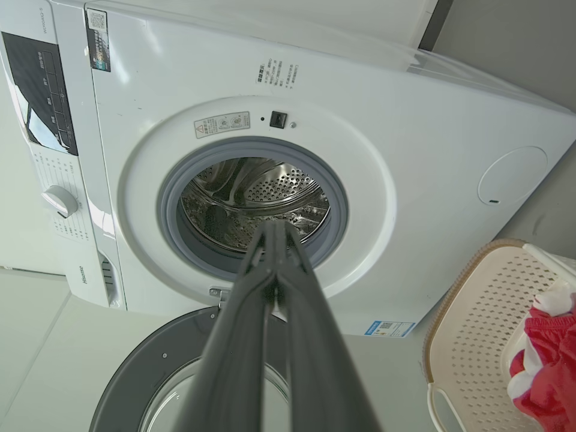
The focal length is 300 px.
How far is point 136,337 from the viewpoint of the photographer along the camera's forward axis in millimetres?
1219

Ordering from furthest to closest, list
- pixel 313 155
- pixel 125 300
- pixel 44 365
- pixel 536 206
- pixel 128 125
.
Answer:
pixel 44 365
pixel 125 300
pixel 536 206
pixel 313 155
pixel 128 125

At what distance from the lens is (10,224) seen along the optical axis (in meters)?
1.23

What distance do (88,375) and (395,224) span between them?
49.15 inches

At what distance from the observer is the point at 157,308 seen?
2.158 ft

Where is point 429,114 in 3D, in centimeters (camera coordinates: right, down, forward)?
(19.3, -14.0, 41.4)

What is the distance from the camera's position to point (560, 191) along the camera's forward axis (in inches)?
19.88

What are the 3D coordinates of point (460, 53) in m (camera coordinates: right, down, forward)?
(0.449, -0.425, 0.783)

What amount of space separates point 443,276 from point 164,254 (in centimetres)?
58.5

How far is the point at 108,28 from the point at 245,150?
0.727 ft

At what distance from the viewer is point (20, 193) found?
3.742 feet

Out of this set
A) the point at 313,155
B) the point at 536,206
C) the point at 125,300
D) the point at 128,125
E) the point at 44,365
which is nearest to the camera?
the point at 128,125

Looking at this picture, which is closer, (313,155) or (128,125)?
(128,125)

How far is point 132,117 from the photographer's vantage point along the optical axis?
1.263 ft

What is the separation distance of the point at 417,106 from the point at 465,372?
0.47 metres

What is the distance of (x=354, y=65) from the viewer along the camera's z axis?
1.198ft

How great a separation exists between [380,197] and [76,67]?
0.48 m

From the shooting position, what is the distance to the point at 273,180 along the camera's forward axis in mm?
929

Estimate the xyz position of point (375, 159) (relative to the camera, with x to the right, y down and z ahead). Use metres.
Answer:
(0.134, -0.088, 0.470)

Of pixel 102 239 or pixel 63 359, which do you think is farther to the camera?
pixel 63 359

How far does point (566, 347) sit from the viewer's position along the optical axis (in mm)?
382

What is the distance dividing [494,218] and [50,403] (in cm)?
144.9

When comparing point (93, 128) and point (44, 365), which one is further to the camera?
point (44, 365)
